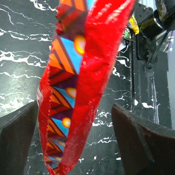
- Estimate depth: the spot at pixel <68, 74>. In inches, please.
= 2.7
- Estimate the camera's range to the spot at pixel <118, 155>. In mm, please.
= 331
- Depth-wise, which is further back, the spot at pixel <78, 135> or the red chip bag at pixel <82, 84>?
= spot at pixel <78, 135>
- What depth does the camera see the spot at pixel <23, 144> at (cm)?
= 11.0
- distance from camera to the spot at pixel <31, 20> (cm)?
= 32.9
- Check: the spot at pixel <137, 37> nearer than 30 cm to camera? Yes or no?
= No
